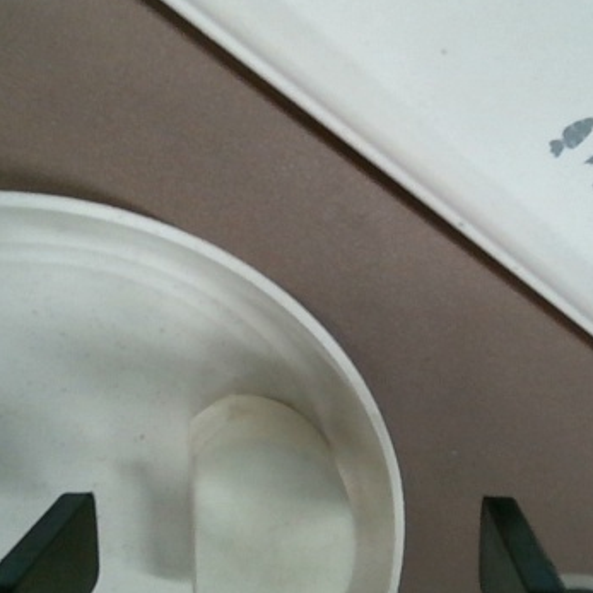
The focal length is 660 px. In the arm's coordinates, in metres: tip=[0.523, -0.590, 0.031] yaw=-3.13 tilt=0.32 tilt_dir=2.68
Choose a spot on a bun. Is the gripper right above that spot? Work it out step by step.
Bun: pixel (265, 547)
Going straight down, the gripper lands at: (288, 536)
Offset right in the image ≈ -0.007 m
Offset up in the image ≈ 0.004 m
Image right, in the arm's axes = (cos(yaw), sin(yaw)) = (cos(-3.13), sin(-3.13)) = (-1.000, -0.012)
Image up, in the arm's axes = (-sin(yaw), cos(yaw)) = (0.012, -1.000)
Move = offset right × image right + offset up × image up = -0.007 × (-1.000, -0.012) + 0.004 × (0.012, -1.000) = (0.007, -0.004) m
New position = tip + move = (0.523, -0.590) + (0.007, -0.004) = (0.530, -0.594) m
Length of the move = √(0.007² + (-0.004)²) = 0.008 m
Lined up (within 0.02 m)? 0.008 < 0.02, so yes
